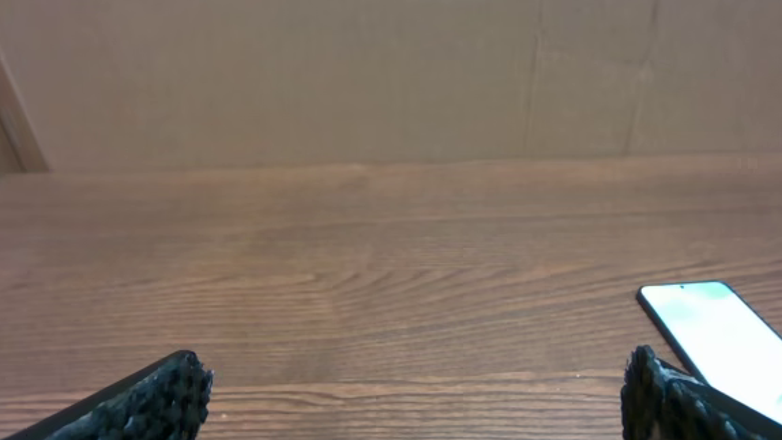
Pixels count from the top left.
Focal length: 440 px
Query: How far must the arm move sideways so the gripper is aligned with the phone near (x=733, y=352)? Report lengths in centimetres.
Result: right: 21.6
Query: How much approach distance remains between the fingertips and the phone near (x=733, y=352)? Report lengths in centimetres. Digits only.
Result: 16.1
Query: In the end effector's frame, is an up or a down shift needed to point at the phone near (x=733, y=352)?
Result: down
